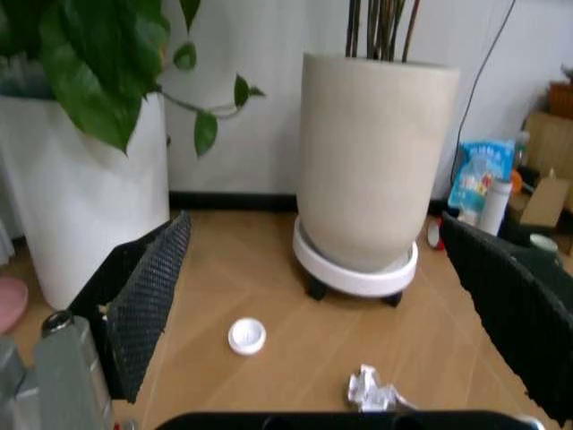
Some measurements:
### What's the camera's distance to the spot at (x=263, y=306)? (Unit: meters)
0.835

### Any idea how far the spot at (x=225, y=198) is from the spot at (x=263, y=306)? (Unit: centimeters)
51.6

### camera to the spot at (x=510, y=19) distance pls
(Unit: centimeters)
113.1

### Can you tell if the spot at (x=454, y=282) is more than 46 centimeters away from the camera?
Yes

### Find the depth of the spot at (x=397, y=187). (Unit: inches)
27.6

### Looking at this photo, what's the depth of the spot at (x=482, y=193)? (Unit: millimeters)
1157

